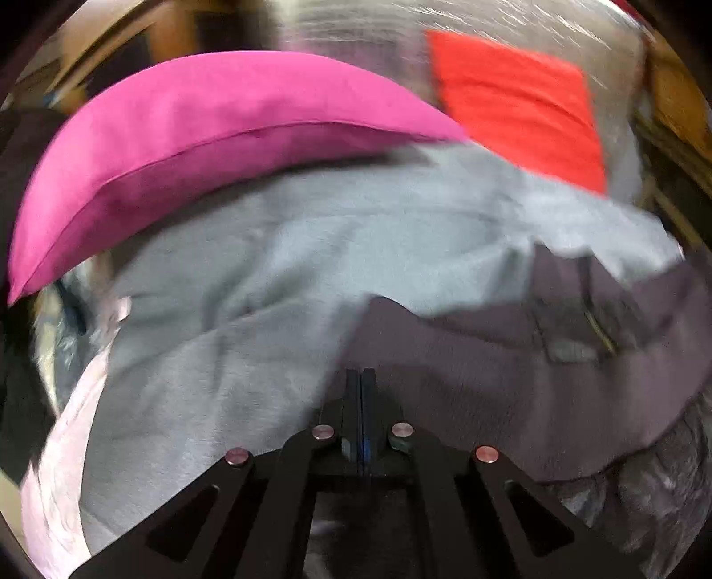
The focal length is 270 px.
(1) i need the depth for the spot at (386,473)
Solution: It's about 67 mm away.
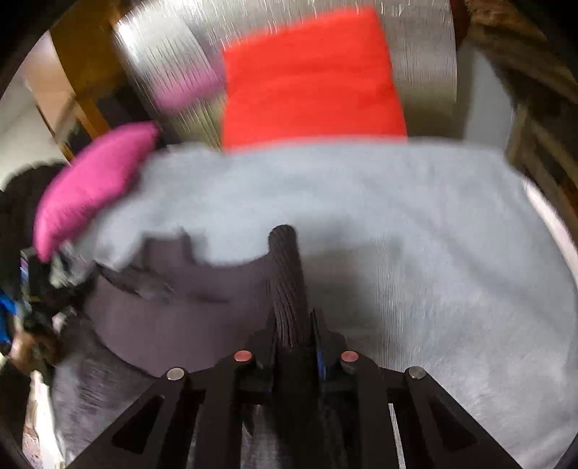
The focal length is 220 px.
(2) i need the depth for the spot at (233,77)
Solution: It's about 363 mm away.
